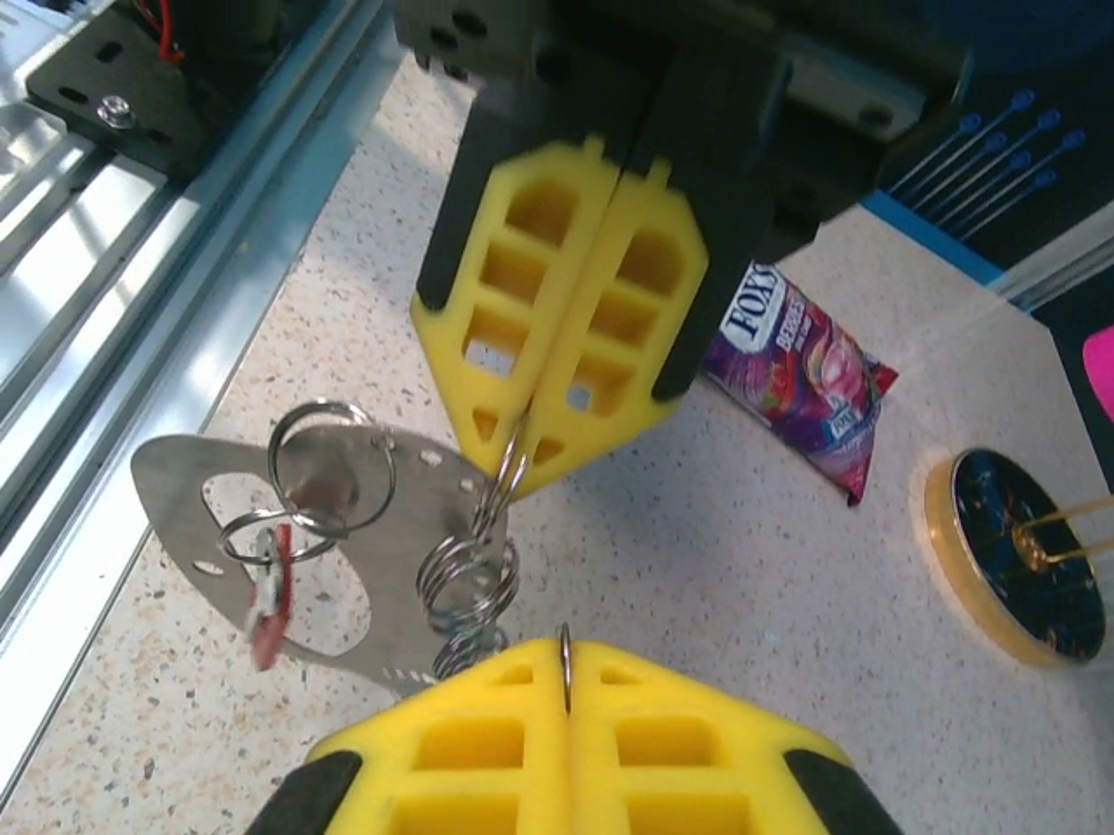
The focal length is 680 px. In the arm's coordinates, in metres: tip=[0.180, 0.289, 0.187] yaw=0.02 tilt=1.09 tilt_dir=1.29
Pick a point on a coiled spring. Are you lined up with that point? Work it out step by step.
Coiled spring: pixel (467, 592)
Going straight down, the gripper lands at: (306, 774)
Error right in the picture ≈ 0.000 m
Error up in the picture ≈ 0.023 m
Picture right, in the arm's axes = (cos(yaw), sin(yaw)) = (cos(0.02), sin(0.02)) = (1.000, 0.020)
Picture up, in the arm's axes = (-sin(yaw), cos(yaw)) = (-0.020, 1.000)
Move = error right × picture right + error up × picture up = 0.000 × (1.000, 0.020) + 0.023 × (-0.020, 1.000) = (0.000, 0.023) m
New position = tip + move = (0.180, 0.289) + (0.000, 0.023) = (0.180, 0.312) m
Distance to move = √(0.000² + 0.023²) = 0.023 m
Lined up (within 0.02 m)? 0.023 ≥ 0.02, so no
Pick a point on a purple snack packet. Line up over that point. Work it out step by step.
Purple snack packet: pixel (799, 376)
Going straight down, the gripper lands at: (306, 774)
Error right in the picture ≈ 0.245 m
Error up in the picture ≈ 0.225 m
Picture right, in the arm's axes = (cos(yaw), sin(yaw)) = (cos(0.02), sin(0.02)) = (1.000, 0.020)
Picture up, in the arm's axes = (-sin(yaw), cos(yaw)) = (-0.020, 1.000)
Move = error right × picture right + error up × picture up = 0.245 × (1.000, 0.020) + 0.225 × (-0.020, 1.000) = (0.240, 0.230) m
New position = tip + move = (0.180, 0.289) + (0.240, 0.230) = (0.420, 0.519) m
Distance to move = √(0.240² + 0.230²) = 0.332 m
Already lined up (within 0.02 m)? 0.332 ≥ 0.02, so no
